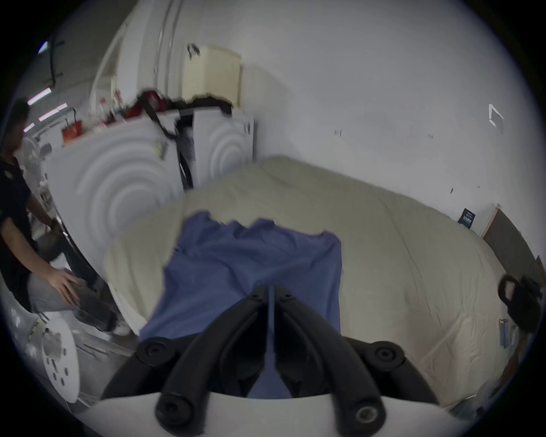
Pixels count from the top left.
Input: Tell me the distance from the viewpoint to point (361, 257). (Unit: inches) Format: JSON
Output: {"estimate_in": 14.8}
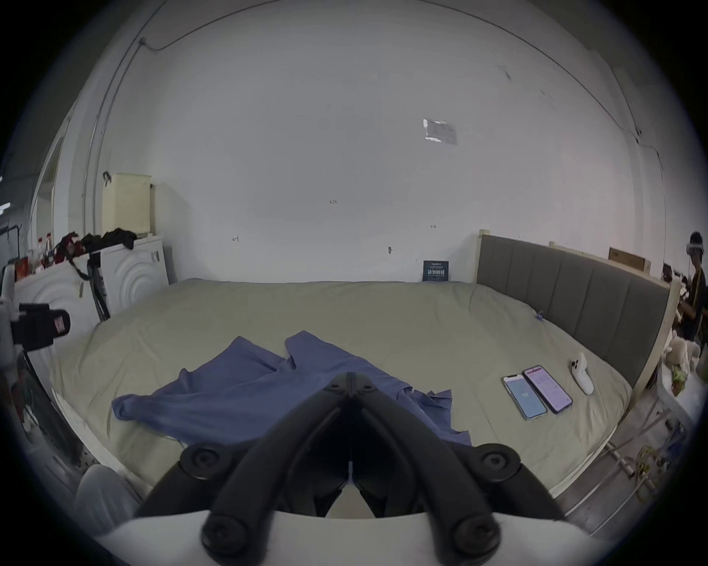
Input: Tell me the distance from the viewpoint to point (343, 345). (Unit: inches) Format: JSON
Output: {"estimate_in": 22.3}
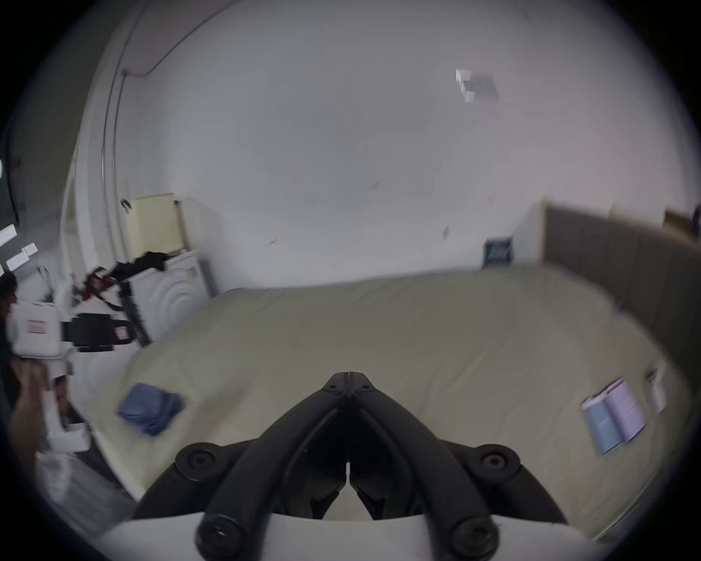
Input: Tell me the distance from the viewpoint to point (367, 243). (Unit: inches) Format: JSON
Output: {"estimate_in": 43.4}
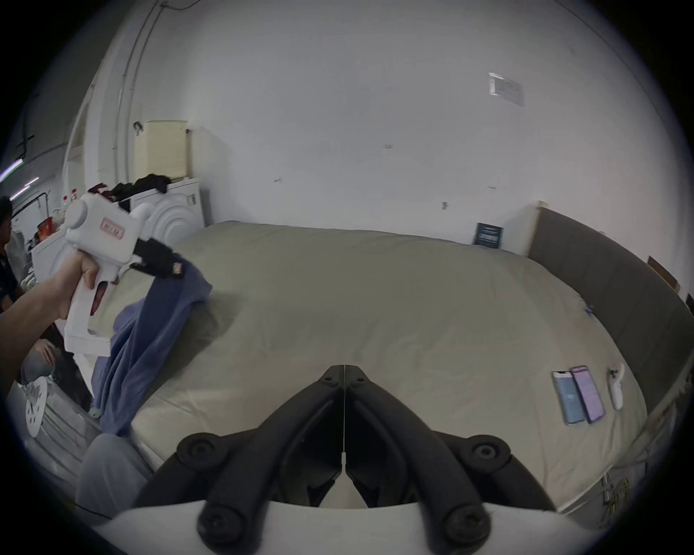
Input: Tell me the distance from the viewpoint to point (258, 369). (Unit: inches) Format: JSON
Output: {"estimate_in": 12.5}
